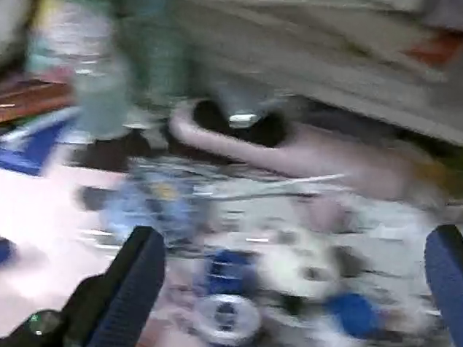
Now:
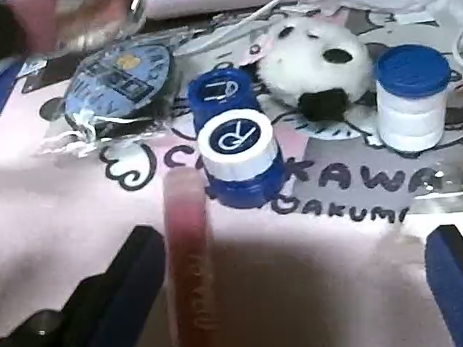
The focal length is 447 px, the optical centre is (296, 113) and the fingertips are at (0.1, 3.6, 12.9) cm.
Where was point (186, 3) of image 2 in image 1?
[220, 147]
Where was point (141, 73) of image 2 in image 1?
[173, 212]
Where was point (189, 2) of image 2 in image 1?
[222, 147]
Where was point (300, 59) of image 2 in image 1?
[288, 268]
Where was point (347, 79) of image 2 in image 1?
[314, 291]
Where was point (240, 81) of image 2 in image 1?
[243, 269]
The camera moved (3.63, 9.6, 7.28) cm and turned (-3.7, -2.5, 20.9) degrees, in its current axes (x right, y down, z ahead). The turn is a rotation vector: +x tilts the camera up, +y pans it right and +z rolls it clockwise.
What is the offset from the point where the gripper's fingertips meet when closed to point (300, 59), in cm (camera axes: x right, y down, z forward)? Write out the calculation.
In image 1: (288, 268)
Lens distortion: small
With the camera's turn undone = (288, 268) rotated by (3.7, 2.5, -20.9) degrees = (357, 227)
Shift in y = 227 - 59 = 168 px
Pixels from centre = 227 - 113 = 114 px
Depth = (focal length × move down - pixels from centre × move ahead) / shift = (447 × 9.6 - 114 × 7.28) / 168 = (4291.2 - 829.92) / 168 = 3461.28 / 168 = 20.6 cm
Right of the camera = (x - centre x) × depth / focal length = (300 - 296) × 20.6 / 447 = 0.2 cm
Down from the camera = (y - centre y) × depth / focal length = (59 - 113) × 20.6 / 447 = -2.5 cm
From the fingertips = (right, down, depth) - fingertips = (0.2, -2.5, 20.6) - (0.1, 3.6, 12.9) = (0.1, -6.1, 7.7) cm
Would the fingertips close on that exact spot? no
